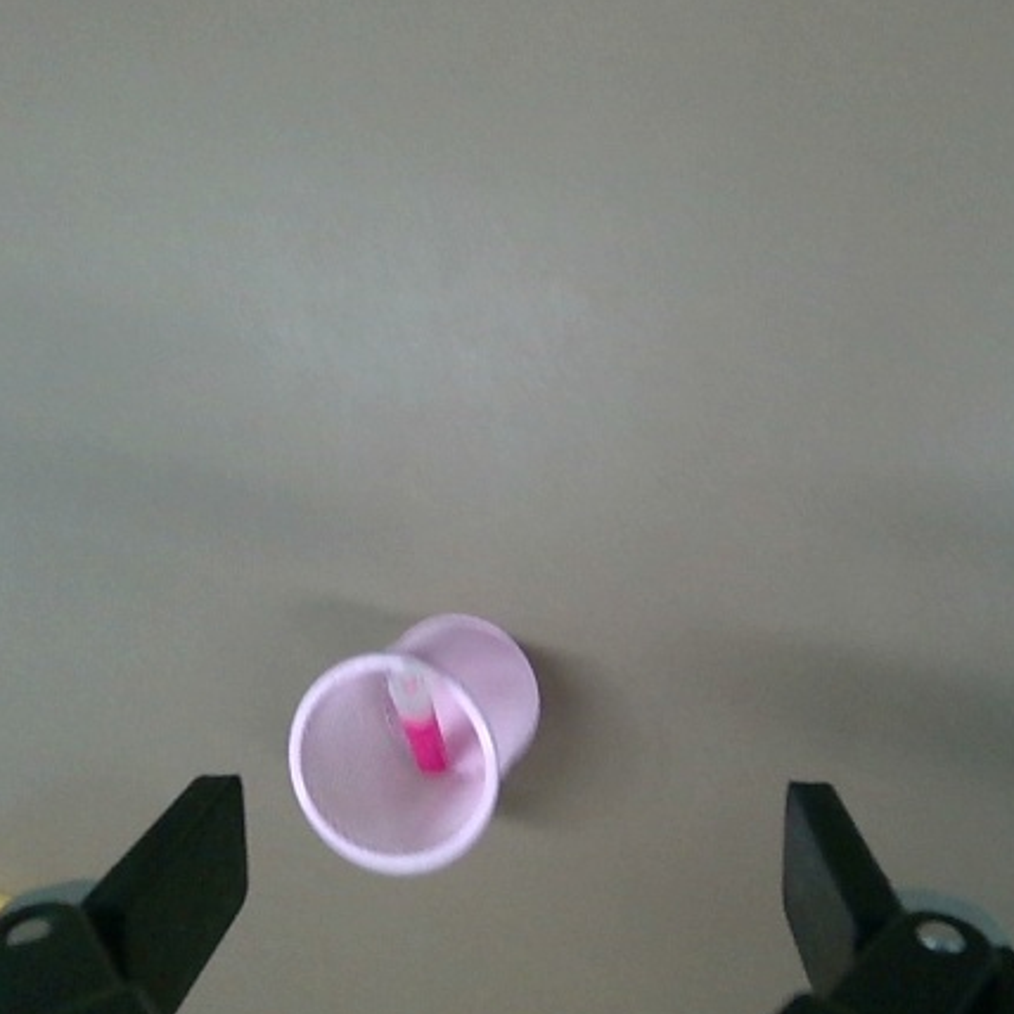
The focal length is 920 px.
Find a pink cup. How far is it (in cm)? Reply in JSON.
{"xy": [389, 816], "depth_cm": 41.8}
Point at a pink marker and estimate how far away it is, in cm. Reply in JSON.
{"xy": [432, 756], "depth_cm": 44.6}
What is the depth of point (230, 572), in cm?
48.7
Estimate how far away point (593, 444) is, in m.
0.448
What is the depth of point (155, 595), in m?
0.496
